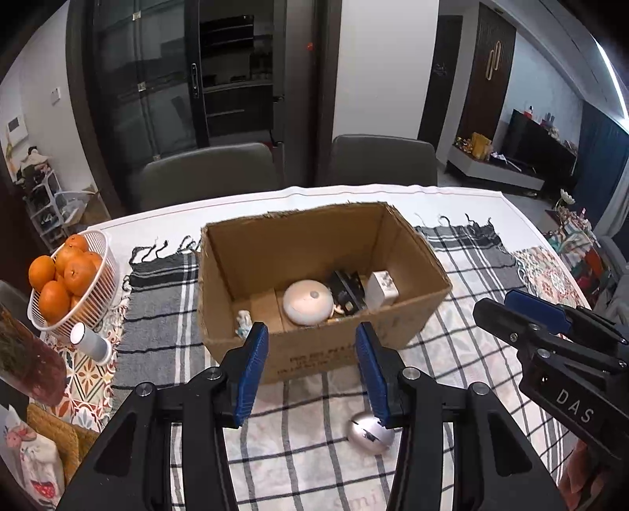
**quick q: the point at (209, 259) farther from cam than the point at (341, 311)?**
No

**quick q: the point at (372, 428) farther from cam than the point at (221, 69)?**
No

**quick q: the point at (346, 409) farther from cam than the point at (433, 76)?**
No

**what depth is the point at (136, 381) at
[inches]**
10.1

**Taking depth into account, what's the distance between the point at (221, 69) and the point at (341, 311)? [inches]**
140.5

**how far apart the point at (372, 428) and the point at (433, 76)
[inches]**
140.9

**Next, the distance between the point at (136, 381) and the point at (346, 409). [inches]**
11.9

